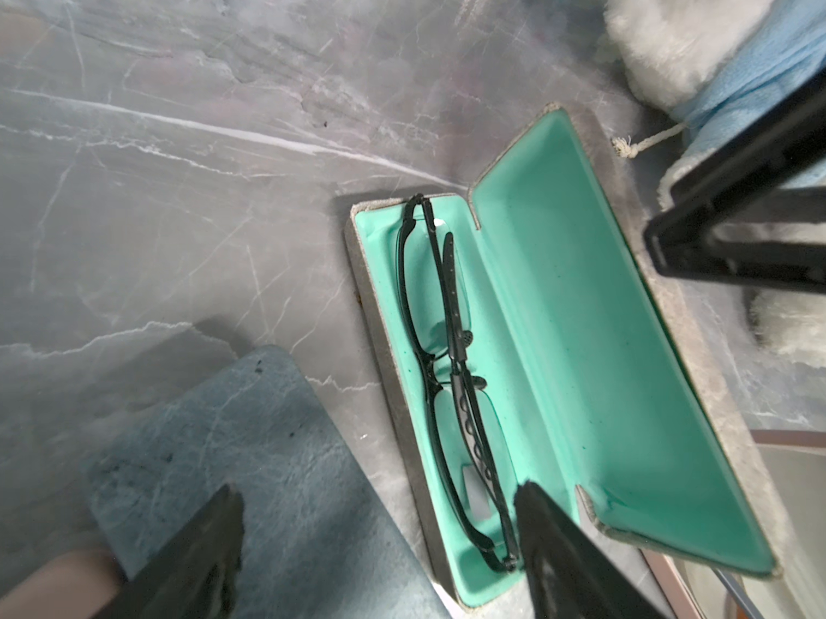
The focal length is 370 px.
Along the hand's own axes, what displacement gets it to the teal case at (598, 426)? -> Right: 0.086 m; down: 0.028 m; forward: 0.050 m
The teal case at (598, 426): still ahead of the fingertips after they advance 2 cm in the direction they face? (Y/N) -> Y
